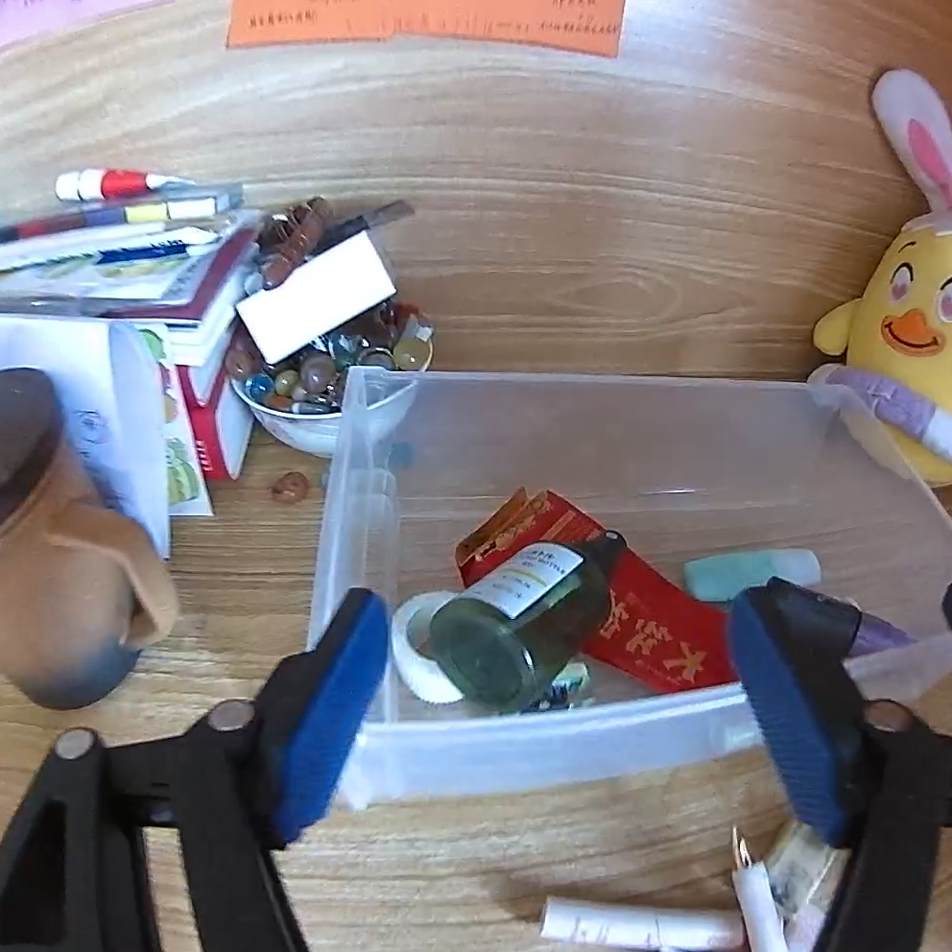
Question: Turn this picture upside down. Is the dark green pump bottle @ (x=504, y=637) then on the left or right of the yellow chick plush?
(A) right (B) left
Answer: (A) right

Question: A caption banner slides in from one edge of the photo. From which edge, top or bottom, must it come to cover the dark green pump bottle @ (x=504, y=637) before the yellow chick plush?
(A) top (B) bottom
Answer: (B) bottom

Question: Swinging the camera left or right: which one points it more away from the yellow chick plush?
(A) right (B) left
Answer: (B) left

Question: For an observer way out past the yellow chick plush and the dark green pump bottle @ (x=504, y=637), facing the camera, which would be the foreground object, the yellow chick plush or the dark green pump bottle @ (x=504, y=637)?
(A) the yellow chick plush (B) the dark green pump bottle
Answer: (A) the yellow chick plush

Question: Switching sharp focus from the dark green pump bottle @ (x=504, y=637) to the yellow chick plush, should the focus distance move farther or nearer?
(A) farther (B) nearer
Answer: (A) farther

